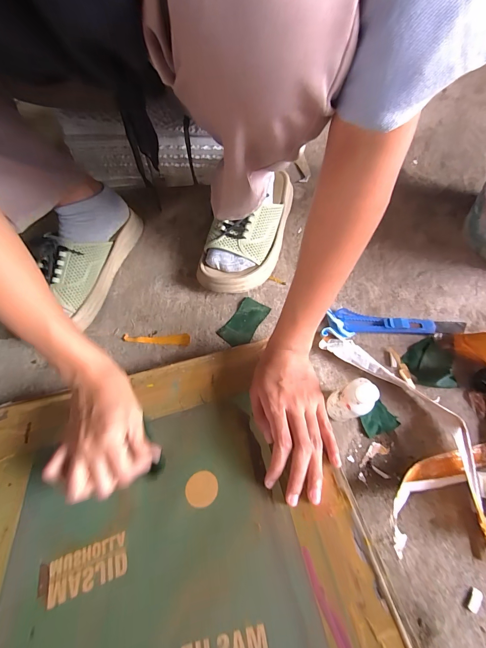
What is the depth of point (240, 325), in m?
0.435
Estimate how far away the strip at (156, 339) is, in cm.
43.3
